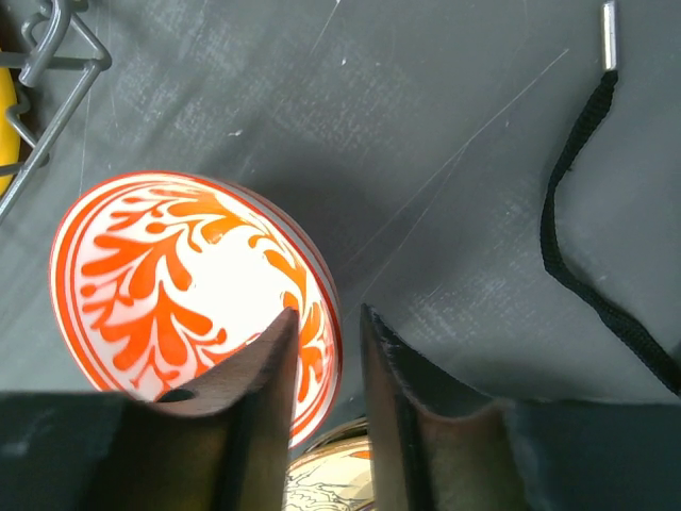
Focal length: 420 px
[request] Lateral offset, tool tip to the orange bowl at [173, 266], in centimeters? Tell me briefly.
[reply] For the orange bowl at [173, 266]: 7.1 cm to the left.
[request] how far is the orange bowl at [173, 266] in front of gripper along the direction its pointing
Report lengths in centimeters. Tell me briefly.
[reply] It's 3.7 cm.
